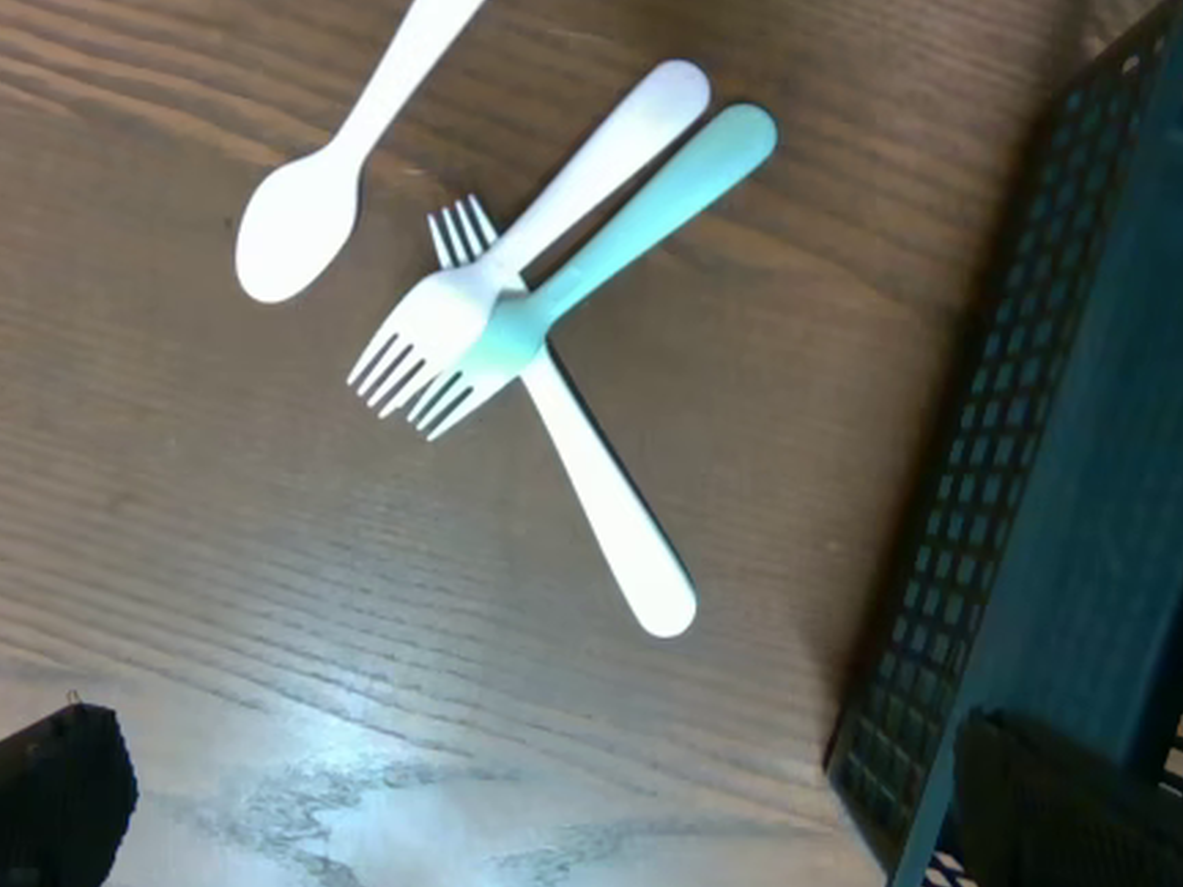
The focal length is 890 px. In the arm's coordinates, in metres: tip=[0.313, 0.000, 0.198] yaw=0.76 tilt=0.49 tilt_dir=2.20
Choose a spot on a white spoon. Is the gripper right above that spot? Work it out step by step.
White spoon: pixel (297, 223)
Going straight down, the gripper lands at: (485, 557)
Offset right in the image ≈ -0.064 m
Offset up in the image ≈ 0.110 m
Image right, in the arm's axes = (cos(yaw), sin(yaw)) = (cos(0.76), sin(0.76)) = (0.725, 0.689)
Image up, in the arm's axes = (-sin(yaw), cos(yaw)) = (-0.689, 0.725)
Move = offset right × image right + offset up × image up = -0.064 × (0.725, 0.689) + 0.110 × (-0.689, 0.725) = (-0.122, 0.036) m
New position = tip + move = (0.313, 0.000) + (-0.122, 0.036) = (0.191, 0.036) m
Length of the move = √((-0.122)² + 0.036²) = 0.127 m
Lined up (within 0.02 m)? 0.127 ≥ 0.02, so no
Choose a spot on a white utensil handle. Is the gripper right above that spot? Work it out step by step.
White utensil handle: pixel (650, 576)
Going straight down, the gripper lands at: (485, 557)
Offset right in the image ≈ 0.057 m
Offset up in the image ≈ -0.006 m
Image right, in the arm's axes = (cos(yaw), sin(yaw)) = (cos(0.76), sin(0.76)) = (0.725, 0.689)
Image up, in the arm's axes = (-sin(yaw), cos(yaw)) = (-0.689, 0.725)
Move = offset right × image right + offset up × image up = 0.057 × (0.725, 0.689) + (-0.006) × (-0.689, 0.725) = (0.045, 0.035) m
New position = tip + move = (0.313, 0.000) + (0.045, 0.035) = (0.358, 0.035) m
Length of the move = √(0.045² + 0.035²) = 0.057 m
Lined up (within 0.02 m)? 0.057 ≥ 0.02, so no
